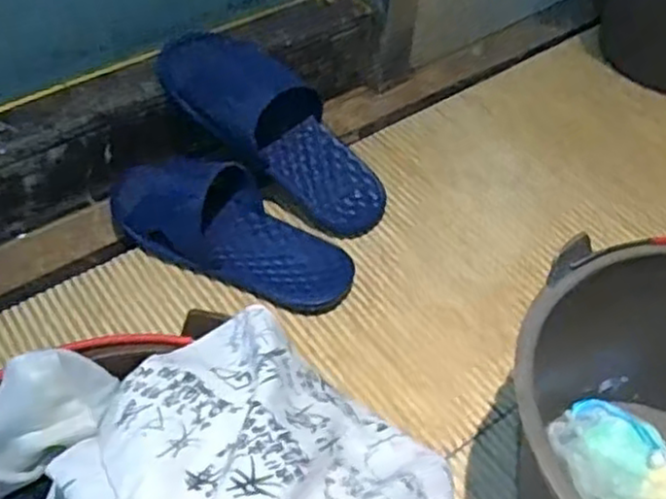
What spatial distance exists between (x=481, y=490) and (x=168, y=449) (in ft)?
1.110

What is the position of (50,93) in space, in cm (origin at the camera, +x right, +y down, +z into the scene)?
(-28.1, -15.5, 71.3)

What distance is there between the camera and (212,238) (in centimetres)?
69.4

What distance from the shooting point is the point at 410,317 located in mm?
691

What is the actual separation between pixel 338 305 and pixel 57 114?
33.0 cm

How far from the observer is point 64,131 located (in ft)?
2.279

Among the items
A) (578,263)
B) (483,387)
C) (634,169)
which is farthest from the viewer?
(634,169)

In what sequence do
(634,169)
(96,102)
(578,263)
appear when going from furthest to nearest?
(634,169) → (96,102) → (578,263)

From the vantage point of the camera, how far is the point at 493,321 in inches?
26.95

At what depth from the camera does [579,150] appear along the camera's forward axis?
84.2 centimetres

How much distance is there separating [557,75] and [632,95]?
94 mm

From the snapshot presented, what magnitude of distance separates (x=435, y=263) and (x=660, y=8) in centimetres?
51.9

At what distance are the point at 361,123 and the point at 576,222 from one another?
0.923ft

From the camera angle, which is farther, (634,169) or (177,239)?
(634,169)

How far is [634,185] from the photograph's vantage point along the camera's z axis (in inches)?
31.95

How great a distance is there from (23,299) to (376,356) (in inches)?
13.47

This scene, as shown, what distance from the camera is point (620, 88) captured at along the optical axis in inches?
35.73

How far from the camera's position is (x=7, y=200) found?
0.698 m

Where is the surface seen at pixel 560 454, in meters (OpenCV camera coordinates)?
(0.179, 0.162, 0.579)

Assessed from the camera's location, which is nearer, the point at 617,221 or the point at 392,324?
the point at 392,324

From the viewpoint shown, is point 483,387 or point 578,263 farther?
point 483,387

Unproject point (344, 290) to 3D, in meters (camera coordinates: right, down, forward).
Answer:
(0.011, 0.040, 0.702)

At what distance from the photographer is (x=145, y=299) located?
27.35 inches
